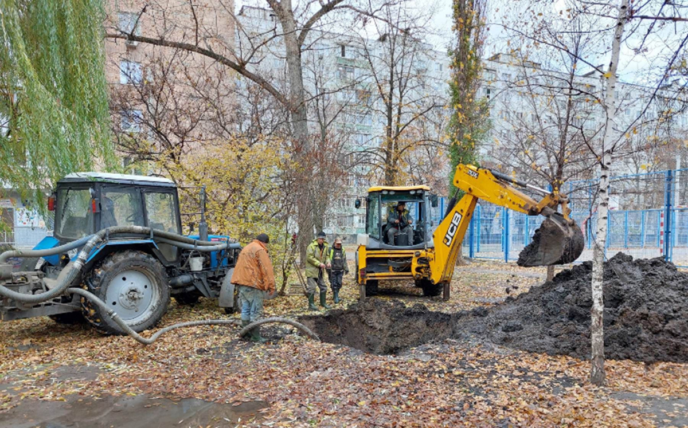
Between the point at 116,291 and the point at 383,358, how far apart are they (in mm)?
4148

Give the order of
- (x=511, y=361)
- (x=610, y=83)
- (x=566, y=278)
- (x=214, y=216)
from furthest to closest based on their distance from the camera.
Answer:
(x=214, y=216) > (x=566, y=278) > (x=511, y=361) > (x=610, y=83)

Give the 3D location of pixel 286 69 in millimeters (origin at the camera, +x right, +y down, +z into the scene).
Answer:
(-3198, -8019, 27031)

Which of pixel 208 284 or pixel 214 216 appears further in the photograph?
pixel 214 216

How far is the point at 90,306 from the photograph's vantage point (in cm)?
687

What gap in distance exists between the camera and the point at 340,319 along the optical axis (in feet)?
29.6

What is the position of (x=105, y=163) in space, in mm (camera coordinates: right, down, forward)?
(-4026, -860, 8211)

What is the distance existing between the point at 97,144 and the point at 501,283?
33.8 feet

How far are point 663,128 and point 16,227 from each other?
24.8m

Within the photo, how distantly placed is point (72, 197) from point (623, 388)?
7858 mm

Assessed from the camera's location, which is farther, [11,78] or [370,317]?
[370,317]

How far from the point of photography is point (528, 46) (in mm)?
8484

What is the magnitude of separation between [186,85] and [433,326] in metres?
13.7

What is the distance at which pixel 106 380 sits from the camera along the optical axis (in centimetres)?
545

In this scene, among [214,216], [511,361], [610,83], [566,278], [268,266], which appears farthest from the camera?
[214,216]

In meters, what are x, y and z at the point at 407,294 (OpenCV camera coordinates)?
(1.48, 1.89, 11.38)

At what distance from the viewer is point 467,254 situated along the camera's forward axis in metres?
21.3

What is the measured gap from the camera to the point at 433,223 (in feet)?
37.9

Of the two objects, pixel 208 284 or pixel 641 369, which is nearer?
pixel 641 369

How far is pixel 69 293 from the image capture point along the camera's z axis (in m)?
6.83

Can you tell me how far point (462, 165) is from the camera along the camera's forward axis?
919 cm

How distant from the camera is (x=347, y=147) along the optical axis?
24859mm

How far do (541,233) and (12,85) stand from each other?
27.2ft
